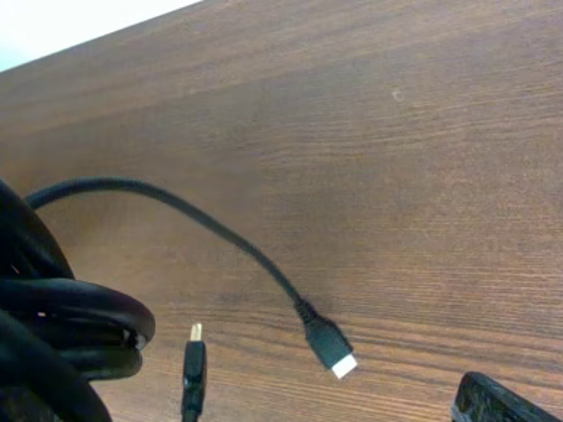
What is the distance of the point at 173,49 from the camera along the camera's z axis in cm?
58.3

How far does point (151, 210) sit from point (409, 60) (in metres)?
0.28

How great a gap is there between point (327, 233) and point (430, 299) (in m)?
0.09

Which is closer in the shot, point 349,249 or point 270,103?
point 349,249

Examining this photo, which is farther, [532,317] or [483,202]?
[483,202]

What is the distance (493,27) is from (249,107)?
0.730ft

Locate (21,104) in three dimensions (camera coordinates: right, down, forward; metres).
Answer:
(-0.402, -0.164, 0.718)

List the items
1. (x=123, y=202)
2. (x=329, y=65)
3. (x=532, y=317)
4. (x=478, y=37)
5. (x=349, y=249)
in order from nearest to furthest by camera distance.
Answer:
(x=532, y=317) → (x=349, y=249) → (x=478, y=37) → (x=329, y=65) → (x=123, y=202)

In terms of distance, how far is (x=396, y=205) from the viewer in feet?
1.19

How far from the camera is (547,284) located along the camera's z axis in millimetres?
295

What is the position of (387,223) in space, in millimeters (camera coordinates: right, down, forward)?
(79, 10, 359)

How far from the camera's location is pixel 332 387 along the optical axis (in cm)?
32.8

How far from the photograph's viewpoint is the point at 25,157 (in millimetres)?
648

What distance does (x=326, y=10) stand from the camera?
0.48 metres

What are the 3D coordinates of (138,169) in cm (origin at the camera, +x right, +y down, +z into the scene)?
(-15.8, -4.6, 52.1)

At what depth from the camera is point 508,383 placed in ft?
0.93

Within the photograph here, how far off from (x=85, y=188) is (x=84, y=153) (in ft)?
0.19

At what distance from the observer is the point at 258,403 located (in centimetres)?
34.7

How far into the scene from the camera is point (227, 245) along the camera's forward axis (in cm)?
42.0

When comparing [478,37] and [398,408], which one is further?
[478,37]

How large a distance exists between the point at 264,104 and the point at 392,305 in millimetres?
238

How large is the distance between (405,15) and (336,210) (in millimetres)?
192

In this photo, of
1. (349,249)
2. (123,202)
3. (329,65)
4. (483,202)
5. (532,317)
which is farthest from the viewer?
(123,202)
